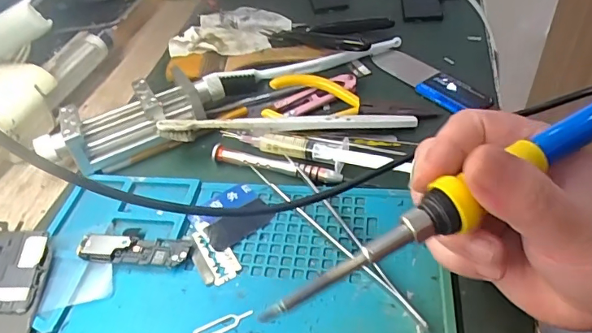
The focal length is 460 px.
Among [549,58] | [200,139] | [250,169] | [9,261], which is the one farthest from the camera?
[549,58]

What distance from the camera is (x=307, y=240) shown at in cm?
27.8

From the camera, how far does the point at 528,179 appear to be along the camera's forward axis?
0.535 ft

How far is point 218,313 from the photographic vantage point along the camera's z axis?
0.25 meters

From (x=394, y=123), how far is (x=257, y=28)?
0.652ft

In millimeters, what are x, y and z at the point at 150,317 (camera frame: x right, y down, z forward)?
(-78, 82, 250)

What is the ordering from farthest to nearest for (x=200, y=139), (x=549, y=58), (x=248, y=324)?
(x=549, y=58) > (x=200, y=139) > (x=248, y=324)

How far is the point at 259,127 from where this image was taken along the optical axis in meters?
0.33

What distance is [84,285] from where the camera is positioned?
26.6cm

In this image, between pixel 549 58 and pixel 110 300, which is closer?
pixel 110 300

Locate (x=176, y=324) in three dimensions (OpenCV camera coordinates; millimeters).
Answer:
(-63, 84, 245)

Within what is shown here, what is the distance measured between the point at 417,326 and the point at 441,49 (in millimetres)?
265

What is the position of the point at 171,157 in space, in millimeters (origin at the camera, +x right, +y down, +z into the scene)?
(-92, -6, 344)

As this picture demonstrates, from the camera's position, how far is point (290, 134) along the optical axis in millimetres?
333

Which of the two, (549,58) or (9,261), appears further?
(549,58)

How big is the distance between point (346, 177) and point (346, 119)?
0.154 ft

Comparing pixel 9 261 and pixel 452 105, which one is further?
pixel 452 105

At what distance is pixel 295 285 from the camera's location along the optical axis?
25.7 cm

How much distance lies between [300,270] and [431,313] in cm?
7.4

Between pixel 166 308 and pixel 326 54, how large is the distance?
0.25 m

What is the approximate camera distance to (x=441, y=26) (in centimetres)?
43.3

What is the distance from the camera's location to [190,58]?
0.43 m

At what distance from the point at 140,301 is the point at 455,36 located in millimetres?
341
